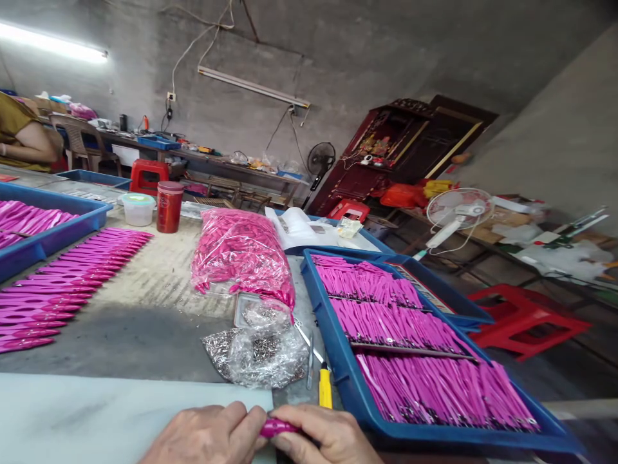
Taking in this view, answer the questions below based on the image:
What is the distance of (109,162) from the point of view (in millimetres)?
1888

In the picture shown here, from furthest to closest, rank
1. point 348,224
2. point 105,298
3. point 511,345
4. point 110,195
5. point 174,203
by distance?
point 511,345
point 348,224
point 110,195
point 174,203
point 105,298

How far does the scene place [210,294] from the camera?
1.236 feet

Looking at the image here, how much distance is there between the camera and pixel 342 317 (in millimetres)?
394

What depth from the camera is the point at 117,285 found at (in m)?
0.300

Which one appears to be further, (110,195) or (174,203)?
(110,195)

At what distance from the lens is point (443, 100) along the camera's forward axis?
93.81 inches

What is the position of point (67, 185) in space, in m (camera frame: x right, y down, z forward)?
(-0.853, -0.226, 0.522)

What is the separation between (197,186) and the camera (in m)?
2.438

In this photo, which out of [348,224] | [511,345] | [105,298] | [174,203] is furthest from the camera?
[511,345]

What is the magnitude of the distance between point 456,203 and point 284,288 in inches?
78.20

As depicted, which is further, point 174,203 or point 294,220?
point 294,220

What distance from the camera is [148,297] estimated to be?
0.309 metres

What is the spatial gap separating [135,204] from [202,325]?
439mm

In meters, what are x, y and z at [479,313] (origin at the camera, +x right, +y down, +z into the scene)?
(0.577, 0.382, 0.883)

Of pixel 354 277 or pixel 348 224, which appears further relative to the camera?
pixel 348 224

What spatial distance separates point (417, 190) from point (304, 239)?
235.6 cm

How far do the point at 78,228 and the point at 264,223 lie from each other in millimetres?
454

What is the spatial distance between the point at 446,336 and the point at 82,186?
1177mm

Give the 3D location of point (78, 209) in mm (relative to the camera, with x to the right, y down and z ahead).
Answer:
(-589, -78, 384)

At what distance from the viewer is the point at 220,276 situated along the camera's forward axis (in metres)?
0.413

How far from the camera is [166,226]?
499mm

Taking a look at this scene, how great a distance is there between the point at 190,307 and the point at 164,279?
4.05 inches
